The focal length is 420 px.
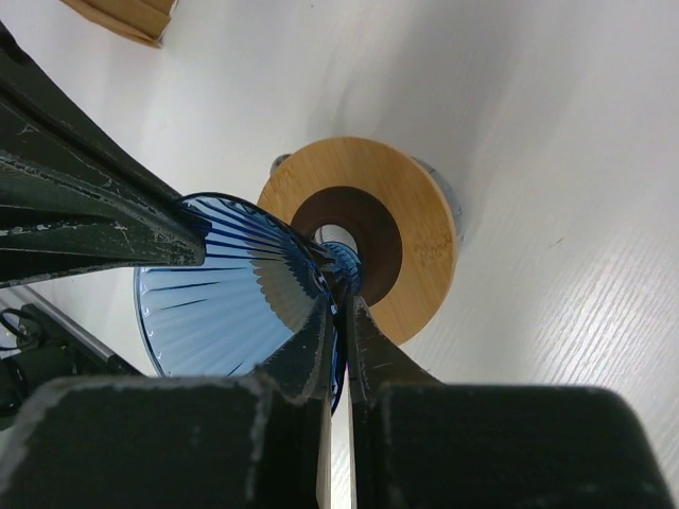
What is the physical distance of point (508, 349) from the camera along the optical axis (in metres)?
0.299

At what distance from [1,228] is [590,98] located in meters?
0.305

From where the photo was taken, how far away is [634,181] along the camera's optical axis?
25.4 cm

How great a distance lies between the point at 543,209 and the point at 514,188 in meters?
0.024

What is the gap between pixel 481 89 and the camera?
28.3 centimetres

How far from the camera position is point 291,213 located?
238mm

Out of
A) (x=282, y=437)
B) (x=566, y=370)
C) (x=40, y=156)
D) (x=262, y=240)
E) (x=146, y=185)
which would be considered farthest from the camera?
(x=566, y=370)

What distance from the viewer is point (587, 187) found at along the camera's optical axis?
26.5cm

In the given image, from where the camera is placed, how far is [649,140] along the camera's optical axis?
0.248m

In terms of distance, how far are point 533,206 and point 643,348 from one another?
0.375 feet

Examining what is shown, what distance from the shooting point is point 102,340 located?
0.493m

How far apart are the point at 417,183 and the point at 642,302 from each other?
174 millimetres

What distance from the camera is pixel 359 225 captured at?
0.217 m

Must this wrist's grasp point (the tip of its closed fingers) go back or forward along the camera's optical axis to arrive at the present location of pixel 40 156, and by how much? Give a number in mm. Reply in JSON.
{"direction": "back", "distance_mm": 38}

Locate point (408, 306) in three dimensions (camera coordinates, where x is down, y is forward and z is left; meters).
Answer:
(0.026, 0.217, -0.034)

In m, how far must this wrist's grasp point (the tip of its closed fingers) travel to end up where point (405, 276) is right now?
0.074

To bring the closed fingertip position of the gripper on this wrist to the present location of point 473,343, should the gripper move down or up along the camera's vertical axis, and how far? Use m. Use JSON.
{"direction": "down", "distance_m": 0.047}

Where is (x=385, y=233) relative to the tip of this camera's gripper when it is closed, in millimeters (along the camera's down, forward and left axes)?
(-29, 65, -23)

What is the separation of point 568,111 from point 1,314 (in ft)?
2.180

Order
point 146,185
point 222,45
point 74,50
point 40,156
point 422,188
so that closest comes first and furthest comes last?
point 40,156 → point 146,185 → point 422,188 → point 222,45 → point 74,50

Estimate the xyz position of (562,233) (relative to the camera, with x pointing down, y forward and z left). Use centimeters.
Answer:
(-1.6, 27.4, -14.5)

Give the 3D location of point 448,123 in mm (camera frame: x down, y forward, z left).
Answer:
(-95, 295, -74)

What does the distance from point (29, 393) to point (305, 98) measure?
0.431 metres

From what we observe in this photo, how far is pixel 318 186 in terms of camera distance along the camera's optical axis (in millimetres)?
229

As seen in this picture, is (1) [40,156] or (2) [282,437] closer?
(2) [282,437]

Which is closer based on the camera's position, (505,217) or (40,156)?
(40,156)

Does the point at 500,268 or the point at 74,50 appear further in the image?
the point at 74,50
